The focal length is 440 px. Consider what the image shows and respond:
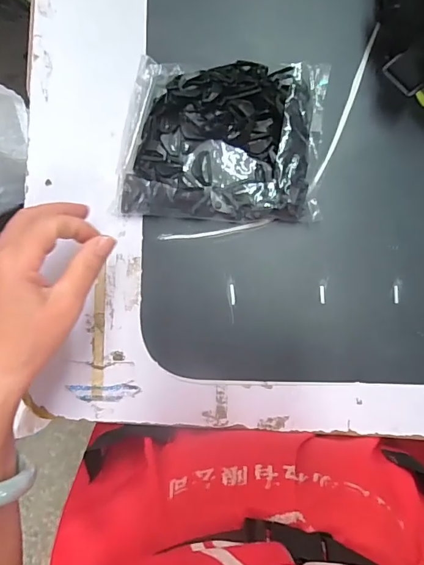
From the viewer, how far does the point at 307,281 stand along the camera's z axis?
388 millimetres

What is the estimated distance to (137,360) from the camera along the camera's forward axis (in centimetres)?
39.4

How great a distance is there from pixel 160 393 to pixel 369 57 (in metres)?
0.354

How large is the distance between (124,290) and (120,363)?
0.067 meters

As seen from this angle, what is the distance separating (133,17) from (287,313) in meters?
0.307

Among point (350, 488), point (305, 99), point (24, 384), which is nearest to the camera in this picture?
point (24, 384)

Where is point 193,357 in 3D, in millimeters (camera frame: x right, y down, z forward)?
(-17, 67, 391)

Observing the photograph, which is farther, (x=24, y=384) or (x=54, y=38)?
(x=54, y=38)

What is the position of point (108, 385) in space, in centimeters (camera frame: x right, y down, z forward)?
(-9.3, 9.3, 39.3)

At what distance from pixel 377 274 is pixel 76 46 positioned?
0.347 metres

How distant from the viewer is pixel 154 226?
1.304 feet

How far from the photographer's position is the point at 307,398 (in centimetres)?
38.2

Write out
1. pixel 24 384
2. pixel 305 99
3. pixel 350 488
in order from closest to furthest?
pixel 24 384, pixel 350 488, pixel 305 99

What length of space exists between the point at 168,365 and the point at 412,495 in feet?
0.718

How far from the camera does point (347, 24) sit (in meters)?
0.402

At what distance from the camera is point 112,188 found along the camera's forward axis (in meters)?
0.399

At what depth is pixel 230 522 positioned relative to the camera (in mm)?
292

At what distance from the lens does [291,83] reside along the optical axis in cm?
37.4

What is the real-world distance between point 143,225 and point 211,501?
233mm

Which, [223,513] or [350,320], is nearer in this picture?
[223,513]

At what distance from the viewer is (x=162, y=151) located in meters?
0.389

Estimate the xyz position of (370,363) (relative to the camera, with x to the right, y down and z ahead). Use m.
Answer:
(0.138, 0.070, 0.381)

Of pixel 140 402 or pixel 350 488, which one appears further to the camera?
pixel 140 402
